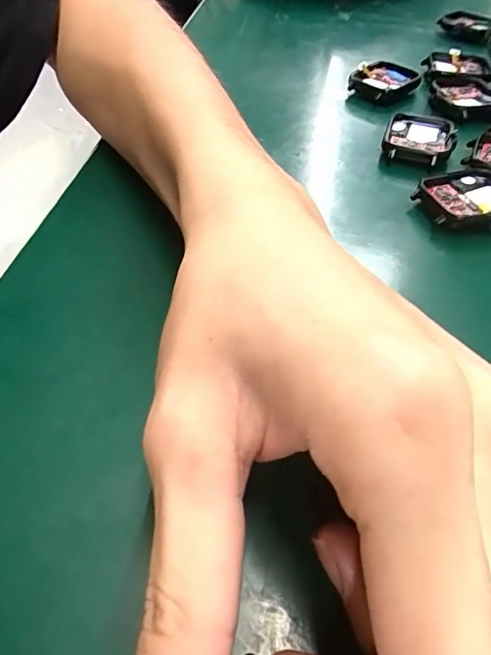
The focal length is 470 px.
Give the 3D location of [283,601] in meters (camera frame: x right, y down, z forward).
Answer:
(0.010, 0.075, 0.127)

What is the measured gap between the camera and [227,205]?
0.466 ft

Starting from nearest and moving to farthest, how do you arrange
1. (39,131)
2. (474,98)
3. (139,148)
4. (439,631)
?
(439,631)
(139,148)
(474,98)
(39,131)

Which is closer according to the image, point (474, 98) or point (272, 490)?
point (272, 490)

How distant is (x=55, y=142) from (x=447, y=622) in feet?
6.347

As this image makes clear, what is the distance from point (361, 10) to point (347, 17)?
0.024 metres

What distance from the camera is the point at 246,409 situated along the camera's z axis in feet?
0.335

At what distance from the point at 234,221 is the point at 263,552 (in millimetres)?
95

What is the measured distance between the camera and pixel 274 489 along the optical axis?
130mm

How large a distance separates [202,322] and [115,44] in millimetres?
184

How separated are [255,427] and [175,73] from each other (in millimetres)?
173

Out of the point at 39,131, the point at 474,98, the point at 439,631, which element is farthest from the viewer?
the point at 39,131

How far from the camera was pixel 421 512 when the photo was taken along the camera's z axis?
0.071m

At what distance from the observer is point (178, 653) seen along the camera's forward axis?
0.274ft

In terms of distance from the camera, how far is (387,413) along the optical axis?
76mm

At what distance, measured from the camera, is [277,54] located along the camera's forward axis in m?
0.372

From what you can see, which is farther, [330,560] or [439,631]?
[330,560]

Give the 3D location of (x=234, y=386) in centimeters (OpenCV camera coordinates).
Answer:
(-0.3, 1.3, 10.4)

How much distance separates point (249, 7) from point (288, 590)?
0.501m

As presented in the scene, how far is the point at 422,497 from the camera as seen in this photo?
0.071 m

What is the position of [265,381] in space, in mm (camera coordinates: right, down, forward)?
(4, 11, 97)

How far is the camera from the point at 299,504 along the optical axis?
12.8cm

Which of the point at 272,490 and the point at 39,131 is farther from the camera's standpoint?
the point at 39,131
